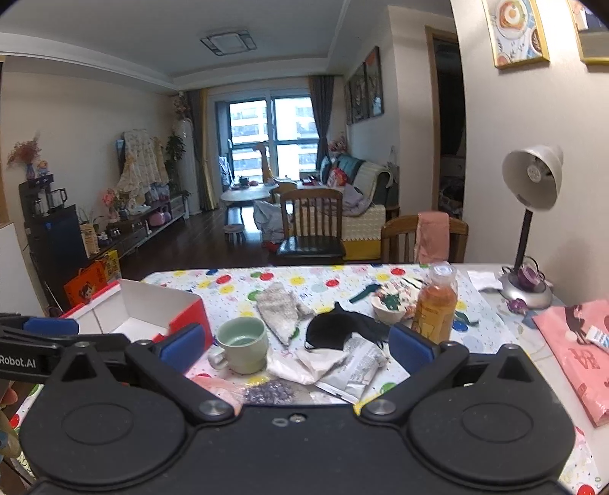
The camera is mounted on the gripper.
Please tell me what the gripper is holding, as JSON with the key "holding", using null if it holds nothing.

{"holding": null}

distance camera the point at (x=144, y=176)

11.2 ft.

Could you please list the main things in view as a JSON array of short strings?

["green mug", "open red and white box", "bottle of amber liquid", "black cloth", "desk lamp", "dotted tablecloth", "wooden chairs", "pink bag", "sofa", "window", "curtains", "framed pictures", "robot arms"]

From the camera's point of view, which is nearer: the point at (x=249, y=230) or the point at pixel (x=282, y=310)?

The point at pixel (x=282, y=310).

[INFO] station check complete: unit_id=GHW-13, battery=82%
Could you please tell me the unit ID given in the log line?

The unit ID is GHW-13.

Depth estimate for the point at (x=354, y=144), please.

12.5 ft.

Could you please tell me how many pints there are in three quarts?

There are six pints in three quarts.

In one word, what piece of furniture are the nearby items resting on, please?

Table

